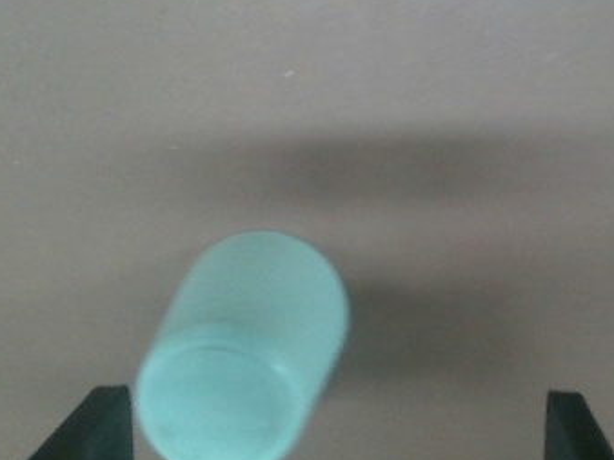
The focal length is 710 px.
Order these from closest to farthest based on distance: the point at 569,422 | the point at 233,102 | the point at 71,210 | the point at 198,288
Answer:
the point at 569,422
the point at 198,288
the point at 233,102
the point at 71,210

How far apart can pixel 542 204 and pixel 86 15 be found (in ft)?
0.682

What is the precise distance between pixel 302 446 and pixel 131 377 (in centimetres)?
8.4

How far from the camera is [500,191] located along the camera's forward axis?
0.294 meters

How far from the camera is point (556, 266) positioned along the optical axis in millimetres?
300

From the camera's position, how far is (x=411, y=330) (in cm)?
31.6

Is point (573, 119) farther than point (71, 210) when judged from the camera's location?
No

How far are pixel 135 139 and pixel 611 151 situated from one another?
0.203 meters

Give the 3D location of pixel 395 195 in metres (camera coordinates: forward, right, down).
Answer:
(0.301, 0.038, -0.015)

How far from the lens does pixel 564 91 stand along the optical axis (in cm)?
27.9

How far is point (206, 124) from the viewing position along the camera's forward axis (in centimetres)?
30.2

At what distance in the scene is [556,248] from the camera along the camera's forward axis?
0.298m

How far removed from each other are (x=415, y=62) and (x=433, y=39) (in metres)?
0.012

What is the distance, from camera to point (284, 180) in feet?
1.000

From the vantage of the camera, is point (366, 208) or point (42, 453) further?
point (366, 208)

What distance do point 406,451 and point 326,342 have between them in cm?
8.9

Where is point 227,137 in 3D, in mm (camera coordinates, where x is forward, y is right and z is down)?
(303, -33, -40)

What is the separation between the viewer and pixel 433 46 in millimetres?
281

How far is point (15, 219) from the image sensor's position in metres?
0.324

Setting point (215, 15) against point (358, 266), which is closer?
point (215, 15)

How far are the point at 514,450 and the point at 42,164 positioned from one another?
0.246 meters

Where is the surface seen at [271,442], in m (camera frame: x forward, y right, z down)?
(0.243, -0.011, 0.069)

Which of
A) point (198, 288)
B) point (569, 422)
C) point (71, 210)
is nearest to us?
point (569, 422)
